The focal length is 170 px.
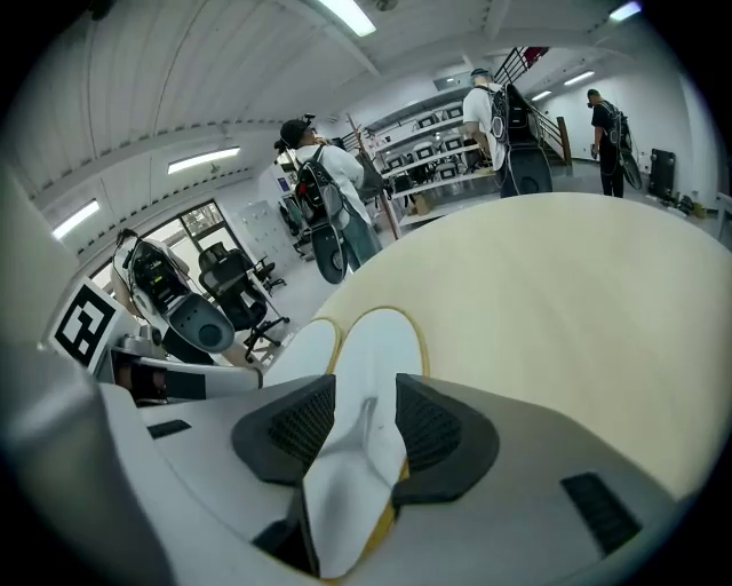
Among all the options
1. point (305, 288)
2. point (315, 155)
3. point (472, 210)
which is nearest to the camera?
point (472, 210)

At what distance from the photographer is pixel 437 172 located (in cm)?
228.7

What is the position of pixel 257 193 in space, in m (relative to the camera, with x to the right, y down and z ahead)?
(-2.813, -2.557, 3.939)

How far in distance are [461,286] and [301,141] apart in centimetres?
136.7

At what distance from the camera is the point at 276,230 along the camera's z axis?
4015 mm

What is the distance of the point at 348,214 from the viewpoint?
110.4 cm

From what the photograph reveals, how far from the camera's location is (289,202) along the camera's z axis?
4.323 metres

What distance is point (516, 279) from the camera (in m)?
0.215

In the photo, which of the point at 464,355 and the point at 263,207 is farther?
the point at 263,207

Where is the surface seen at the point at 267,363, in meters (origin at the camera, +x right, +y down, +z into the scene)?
(-1.036, 0.830, 1.669)

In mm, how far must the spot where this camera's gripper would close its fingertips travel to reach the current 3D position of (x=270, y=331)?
2464

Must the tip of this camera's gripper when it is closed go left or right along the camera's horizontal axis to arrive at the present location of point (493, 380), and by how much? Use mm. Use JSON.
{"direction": "right", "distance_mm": 144}

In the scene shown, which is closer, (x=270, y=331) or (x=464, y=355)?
(x=464, y=355)

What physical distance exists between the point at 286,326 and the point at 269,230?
2.893 meters

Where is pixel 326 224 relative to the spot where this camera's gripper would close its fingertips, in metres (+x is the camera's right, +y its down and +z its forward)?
(-0.219, -0.462, 0.963)

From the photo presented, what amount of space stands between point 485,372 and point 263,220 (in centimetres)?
468.6

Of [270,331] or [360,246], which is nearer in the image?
[360,246]

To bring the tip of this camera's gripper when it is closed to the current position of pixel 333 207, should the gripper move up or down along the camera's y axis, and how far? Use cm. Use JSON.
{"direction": "up", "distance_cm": 54.8}

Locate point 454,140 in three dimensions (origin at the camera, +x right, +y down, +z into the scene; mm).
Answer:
(1360, -2157, 1869)

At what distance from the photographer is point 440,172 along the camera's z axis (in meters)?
2.260

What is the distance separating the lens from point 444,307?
0.803 ft

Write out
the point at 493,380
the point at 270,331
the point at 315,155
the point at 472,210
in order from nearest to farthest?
the point at 493,380
the point at 472,210
the point at 315,155
the point at 270,331

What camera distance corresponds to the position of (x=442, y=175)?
7.492ft

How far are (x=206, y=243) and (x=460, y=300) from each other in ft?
15.531

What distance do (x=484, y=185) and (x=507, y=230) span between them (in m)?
3.662

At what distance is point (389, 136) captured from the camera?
7.835 feet

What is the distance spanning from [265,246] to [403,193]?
3233mm
